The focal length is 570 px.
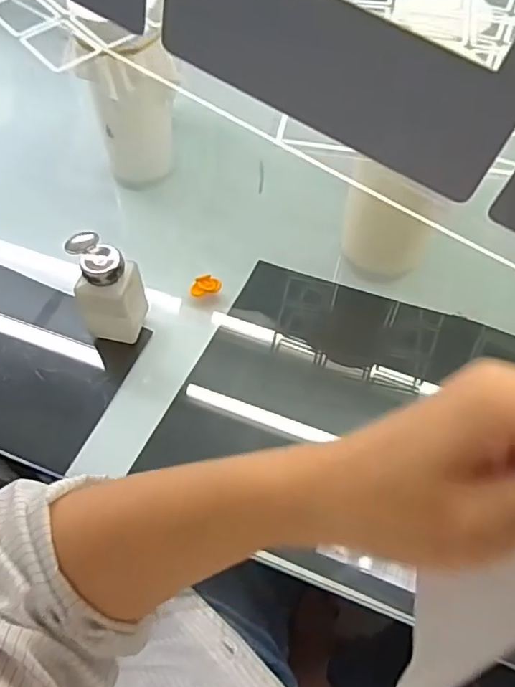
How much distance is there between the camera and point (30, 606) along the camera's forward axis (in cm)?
26.4

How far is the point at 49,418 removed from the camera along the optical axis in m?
0.570

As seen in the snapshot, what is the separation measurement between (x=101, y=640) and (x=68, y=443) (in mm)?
304

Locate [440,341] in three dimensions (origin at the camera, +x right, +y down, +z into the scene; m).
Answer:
(0.283, 0.000, 0.898)

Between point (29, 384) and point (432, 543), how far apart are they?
19.51 inches

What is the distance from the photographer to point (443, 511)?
6.72 inches

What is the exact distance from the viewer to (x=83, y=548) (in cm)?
27.1

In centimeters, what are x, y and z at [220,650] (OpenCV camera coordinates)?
(-3.2, 26.3, 47.2)

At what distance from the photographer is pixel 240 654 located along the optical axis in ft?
1.511

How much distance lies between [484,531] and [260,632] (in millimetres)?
431

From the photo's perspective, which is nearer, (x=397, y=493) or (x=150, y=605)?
(x=397, y=493)

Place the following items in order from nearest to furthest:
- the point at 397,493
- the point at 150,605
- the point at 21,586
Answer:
the point at 397,493 < the point at 21,586 < the point at 150,605

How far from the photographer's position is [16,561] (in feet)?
0.901

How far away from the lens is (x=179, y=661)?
0.478 meters

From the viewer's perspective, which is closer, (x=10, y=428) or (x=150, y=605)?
(x=150, y=605)

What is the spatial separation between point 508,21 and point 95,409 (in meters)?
0.555

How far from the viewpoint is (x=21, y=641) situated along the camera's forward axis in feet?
0.818

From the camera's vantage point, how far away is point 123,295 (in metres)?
0.566

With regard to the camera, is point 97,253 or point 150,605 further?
point 97,253

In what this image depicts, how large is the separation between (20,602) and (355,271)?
0.541 m

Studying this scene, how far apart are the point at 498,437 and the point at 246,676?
370 millimetres

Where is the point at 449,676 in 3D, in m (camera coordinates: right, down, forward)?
(0.067, 0.117, 0.195)

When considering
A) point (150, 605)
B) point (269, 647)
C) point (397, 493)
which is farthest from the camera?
point (269, 647)
